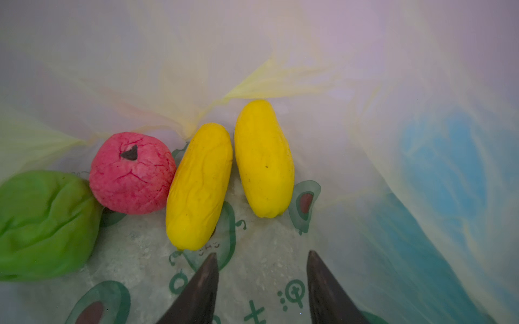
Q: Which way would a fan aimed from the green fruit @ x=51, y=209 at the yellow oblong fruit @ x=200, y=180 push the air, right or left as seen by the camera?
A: right
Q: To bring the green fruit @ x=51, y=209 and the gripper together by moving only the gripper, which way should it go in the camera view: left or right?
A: left
